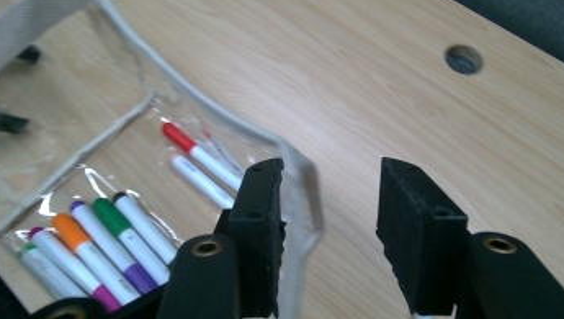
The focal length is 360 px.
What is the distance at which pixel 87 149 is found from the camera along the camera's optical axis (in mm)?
373

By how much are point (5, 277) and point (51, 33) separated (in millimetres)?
295

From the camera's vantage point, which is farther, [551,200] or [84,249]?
[551,200]

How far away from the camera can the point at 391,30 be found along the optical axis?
0.458 m

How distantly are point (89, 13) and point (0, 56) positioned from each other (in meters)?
0.244

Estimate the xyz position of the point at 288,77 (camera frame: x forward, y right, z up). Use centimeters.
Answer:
(42.4, 0.8, 9.7)

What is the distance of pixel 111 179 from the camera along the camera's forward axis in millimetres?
366

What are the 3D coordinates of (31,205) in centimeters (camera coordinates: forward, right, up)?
(35.3, -24.0, -4.4)

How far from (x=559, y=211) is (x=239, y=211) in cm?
40.5

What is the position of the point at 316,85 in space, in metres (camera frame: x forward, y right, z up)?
(0.418, 0.041, 0.087)

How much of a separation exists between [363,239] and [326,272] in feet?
0.159

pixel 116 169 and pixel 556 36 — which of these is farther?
pixel 556 36

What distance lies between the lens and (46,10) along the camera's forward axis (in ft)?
0.868

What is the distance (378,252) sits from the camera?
1.094 feet

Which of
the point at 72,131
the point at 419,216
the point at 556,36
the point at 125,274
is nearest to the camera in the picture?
the point at 419,216

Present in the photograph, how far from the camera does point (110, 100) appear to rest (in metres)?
0.409

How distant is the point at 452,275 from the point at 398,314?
0.889ft

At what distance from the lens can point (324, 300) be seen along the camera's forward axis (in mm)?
316

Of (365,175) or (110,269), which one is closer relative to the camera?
(110,269)

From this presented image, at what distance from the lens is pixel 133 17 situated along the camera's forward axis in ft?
1.534

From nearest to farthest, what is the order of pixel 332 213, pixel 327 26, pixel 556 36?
pixel 332 213
pixel 327 26
pixel 556 36

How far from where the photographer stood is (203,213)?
0.350m
